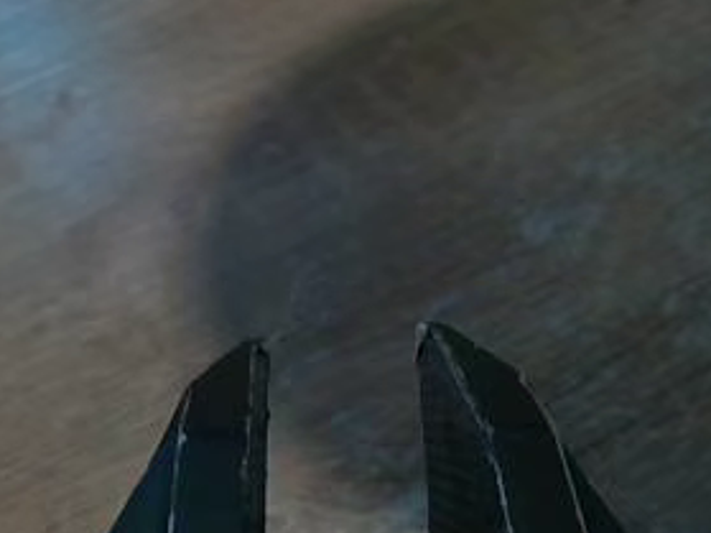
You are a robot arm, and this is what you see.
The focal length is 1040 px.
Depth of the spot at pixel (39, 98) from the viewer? 309 mm.
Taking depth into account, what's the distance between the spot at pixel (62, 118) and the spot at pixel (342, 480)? 152 mm.
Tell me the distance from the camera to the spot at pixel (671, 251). 238 mm.
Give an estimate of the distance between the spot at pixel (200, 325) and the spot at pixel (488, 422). 157 mm.
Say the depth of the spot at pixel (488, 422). 88 mm.
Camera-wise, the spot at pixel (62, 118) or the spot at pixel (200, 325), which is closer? The spot at pixel (200, 325).
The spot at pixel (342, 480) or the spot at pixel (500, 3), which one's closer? The spot at pixel (342, 480).
